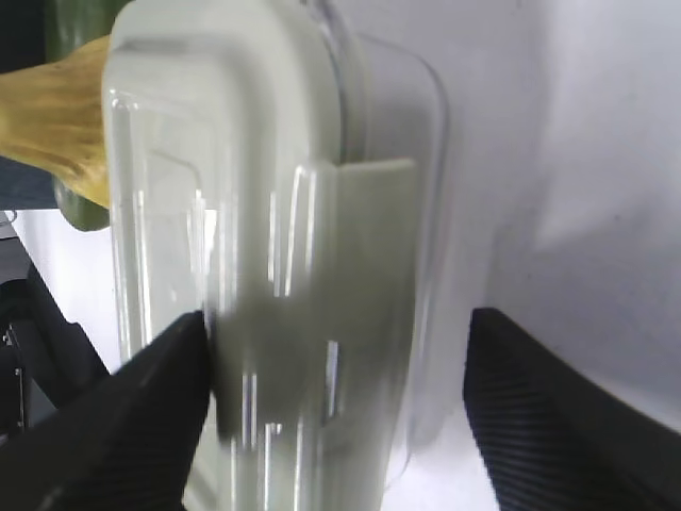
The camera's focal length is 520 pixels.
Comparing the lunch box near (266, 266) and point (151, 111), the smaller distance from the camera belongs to the lunch box near (266, 266).
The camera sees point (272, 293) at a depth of 90mm.
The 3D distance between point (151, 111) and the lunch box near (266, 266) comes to 46mm.
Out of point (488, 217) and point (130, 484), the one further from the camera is point (488, 217).
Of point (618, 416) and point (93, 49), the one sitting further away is point (93, 49).
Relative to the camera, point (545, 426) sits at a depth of 81mm.
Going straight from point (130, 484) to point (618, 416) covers 72mm.
